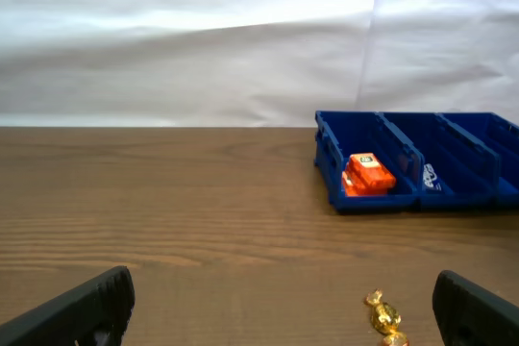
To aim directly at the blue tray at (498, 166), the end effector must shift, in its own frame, down.
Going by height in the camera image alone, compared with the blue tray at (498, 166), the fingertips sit lower.
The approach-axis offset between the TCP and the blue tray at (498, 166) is 28.4 centimetres.
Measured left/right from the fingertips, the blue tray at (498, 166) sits 25.0 centimetres to the right.
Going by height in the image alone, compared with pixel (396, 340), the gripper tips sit higher.
